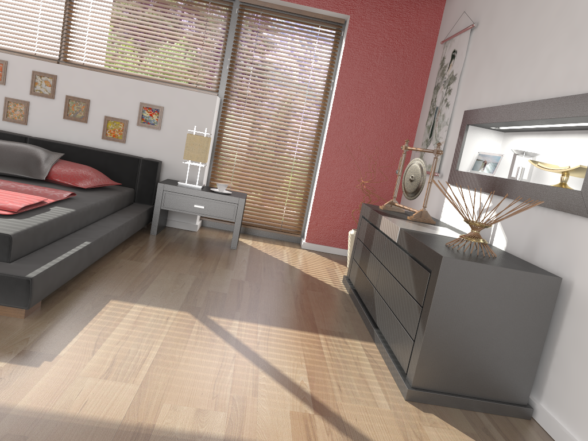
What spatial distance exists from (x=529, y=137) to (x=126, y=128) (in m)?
3.15

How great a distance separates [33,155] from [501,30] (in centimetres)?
330

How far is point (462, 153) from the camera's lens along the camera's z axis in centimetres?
345

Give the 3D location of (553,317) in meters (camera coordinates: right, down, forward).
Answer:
(1.09, 0.41, 2.15)

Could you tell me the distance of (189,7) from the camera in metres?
4.51

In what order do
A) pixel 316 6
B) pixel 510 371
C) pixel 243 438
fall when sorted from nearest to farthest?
pixel 243 438 < pixel 510 371 < pixel 316 6

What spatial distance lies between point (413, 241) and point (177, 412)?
50.9 inches

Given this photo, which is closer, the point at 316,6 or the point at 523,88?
the point at 523,88

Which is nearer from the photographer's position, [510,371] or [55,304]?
[510,371]

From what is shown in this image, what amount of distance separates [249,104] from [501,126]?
2.34 metres

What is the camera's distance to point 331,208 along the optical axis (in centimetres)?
468

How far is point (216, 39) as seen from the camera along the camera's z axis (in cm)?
462

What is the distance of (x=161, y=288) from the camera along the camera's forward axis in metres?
2.84

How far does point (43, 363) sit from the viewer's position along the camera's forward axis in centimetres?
180

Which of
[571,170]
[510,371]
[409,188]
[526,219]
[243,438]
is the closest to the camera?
[243,438]

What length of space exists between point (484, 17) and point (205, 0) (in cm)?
243

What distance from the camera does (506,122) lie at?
9.40 feet

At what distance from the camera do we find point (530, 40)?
2792mm

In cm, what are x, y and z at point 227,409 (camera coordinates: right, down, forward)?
(-23, 64, 174)

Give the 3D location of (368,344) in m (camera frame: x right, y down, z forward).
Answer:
(0.38, 0.63, 2.61)

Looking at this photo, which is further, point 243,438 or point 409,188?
point 409,188

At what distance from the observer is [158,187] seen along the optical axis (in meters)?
4.03

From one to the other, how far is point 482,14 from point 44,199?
310 centimetres
